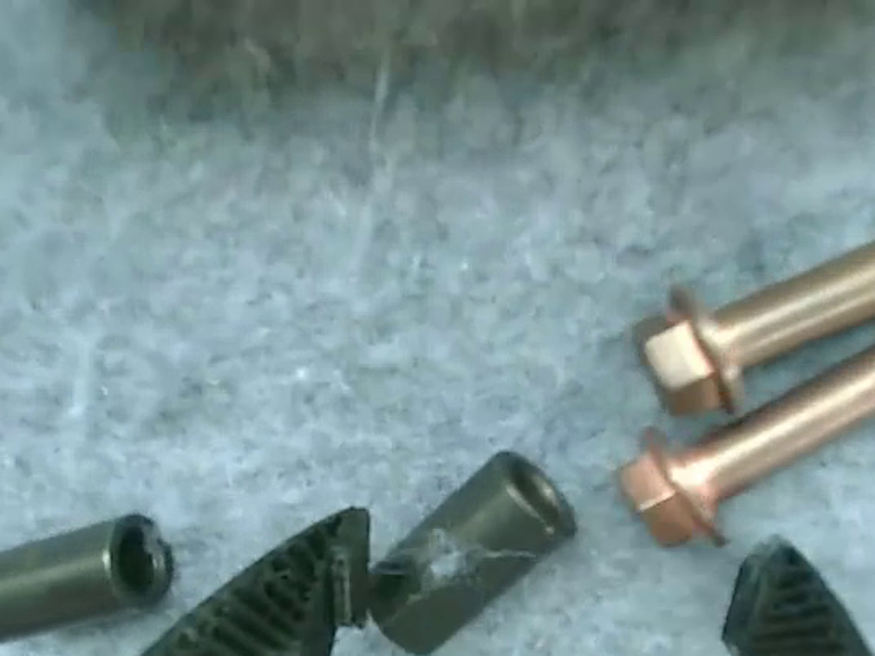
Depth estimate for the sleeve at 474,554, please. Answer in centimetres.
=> 11.7 cm.
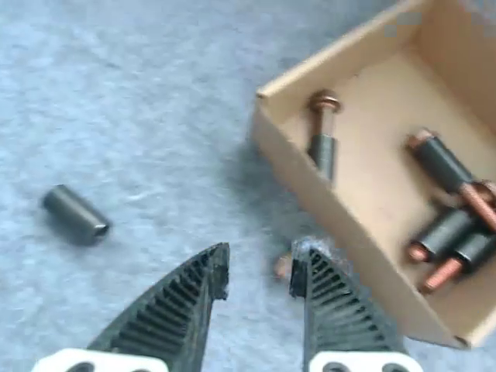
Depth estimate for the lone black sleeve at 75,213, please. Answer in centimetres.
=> 18.5 cm.
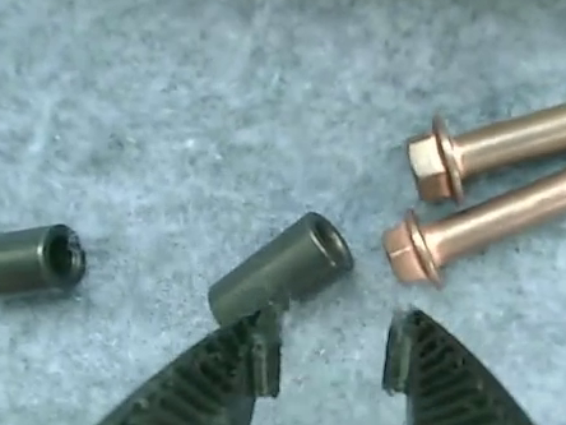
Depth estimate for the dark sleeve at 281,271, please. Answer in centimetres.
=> 13.7 cm.
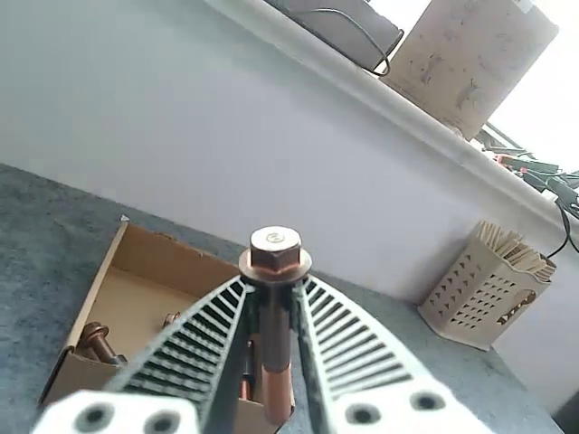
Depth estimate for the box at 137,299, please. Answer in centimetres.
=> 35.8 cm.
